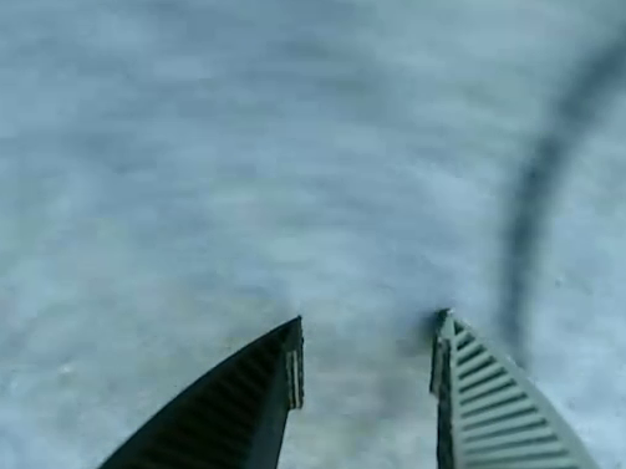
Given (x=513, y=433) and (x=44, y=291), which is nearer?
(x=513, y=433)

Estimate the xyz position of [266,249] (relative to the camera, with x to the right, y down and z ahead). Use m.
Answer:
(-0.009, 0.003, 0.113)

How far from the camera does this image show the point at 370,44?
0.09 meters

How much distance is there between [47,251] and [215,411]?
51mm

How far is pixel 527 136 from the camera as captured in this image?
9.5 centimetres

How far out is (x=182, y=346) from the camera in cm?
13.0

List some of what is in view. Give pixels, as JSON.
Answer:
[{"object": "blurred black cord", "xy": [532, 209]}]

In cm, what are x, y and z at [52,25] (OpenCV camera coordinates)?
(-4.2, -3.4, 9.4)

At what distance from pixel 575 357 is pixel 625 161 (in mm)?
47

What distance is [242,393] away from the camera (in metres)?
0.10

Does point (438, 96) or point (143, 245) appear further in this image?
point (143, 245)

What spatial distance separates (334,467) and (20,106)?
0.369 feet

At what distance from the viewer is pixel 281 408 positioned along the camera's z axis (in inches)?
4.47

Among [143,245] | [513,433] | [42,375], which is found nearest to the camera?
[513,433]

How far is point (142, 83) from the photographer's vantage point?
98mm

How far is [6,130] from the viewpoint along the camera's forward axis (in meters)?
0.10

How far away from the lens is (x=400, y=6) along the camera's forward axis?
8.7cm
